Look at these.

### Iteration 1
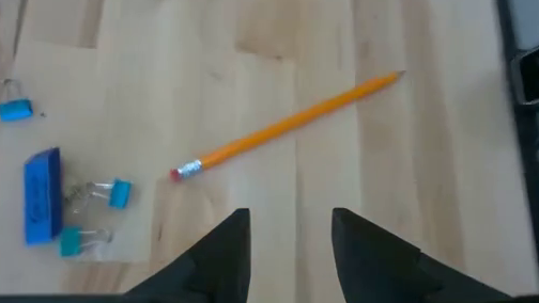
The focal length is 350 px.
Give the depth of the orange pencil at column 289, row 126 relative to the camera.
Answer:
~0.233 m
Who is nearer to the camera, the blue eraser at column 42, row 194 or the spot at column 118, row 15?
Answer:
the blue eraser at column 42, row 194
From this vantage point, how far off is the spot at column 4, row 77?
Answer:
~0.197 m
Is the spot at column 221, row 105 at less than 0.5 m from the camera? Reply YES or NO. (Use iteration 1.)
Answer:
YES

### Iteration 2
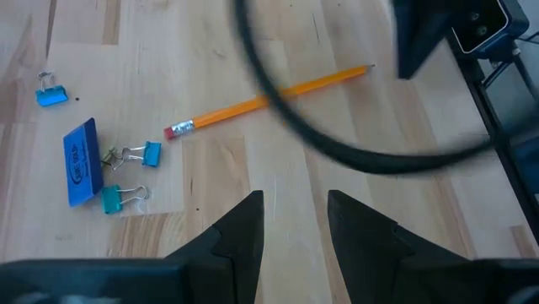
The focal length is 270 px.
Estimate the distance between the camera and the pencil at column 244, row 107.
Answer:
~0.205 m
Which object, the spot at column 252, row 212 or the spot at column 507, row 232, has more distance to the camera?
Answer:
the spot at column 507, row 232

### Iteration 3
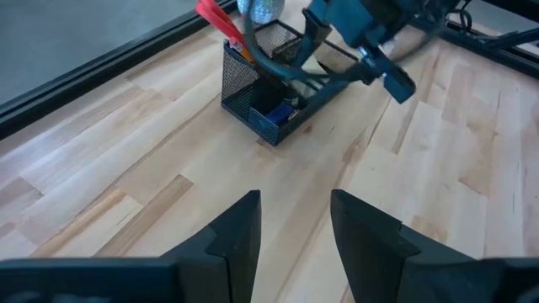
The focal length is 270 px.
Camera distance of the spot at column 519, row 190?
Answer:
~0.338 m
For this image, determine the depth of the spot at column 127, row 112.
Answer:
~0.356 m
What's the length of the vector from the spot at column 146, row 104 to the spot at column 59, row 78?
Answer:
~0.122 m

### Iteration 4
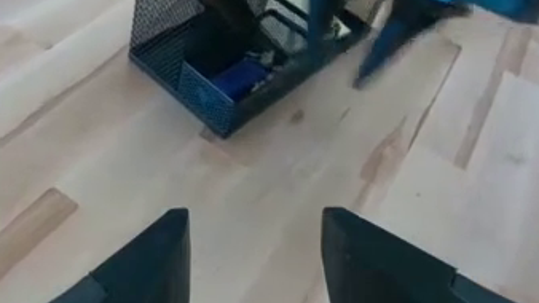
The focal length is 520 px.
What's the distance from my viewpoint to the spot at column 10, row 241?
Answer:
~0.274 m
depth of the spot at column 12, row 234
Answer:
~0.276 m
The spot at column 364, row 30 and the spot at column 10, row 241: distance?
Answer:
~0.316 m

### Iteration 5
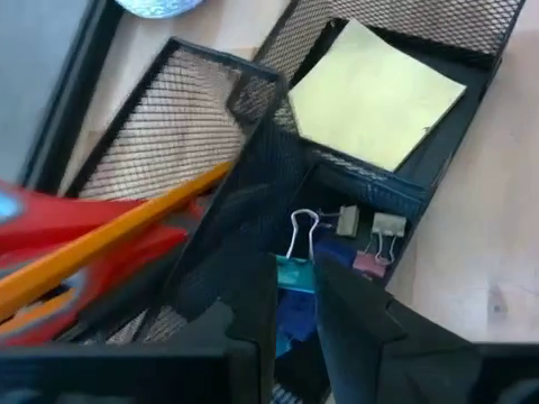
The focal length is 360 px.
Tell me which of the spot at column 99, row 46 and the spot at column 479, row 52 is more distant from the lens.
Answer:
the spot at column 99, row 46
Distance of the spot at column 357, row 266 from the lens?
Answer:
~0.184 m
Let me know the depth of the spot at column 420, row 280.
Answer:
~0.178 m
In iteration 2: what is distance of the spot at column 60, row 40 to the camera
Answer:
~0.194 m
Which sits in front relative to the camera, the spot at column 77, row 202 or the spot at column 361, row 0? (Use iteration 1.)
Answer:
the spot at column 77, row 202
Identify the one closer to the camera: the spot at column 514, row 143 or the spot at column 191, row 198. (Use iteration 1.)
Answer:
the spot at column 191, row 198
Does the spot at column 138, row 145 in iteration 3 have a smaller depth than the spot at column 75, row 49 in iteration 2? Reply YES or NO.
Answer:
NO
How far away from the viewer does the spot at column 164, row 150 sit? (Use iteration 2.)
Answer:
~0.183 m
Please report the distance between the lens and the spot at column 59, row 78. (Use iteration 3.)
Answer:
~0.365 m
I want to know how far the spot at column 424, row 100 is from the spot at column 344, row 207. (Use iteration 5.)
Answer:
~0.076 m
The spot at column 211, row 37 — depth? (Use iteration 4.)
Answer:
~0.379 m
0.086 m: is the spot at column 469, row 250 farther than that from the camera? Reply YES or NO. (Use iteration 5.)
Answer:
YES
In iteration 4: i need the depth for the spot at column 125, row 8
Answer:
~0.402 m
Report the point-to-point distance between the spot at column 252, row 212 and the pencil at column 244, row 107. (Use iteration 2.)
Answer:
~0.133 m
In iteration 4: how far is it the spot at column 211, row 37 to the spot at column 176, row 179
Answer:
~0.118 m
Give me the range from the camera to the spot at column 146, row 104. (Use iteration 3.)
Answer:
~0.368 m
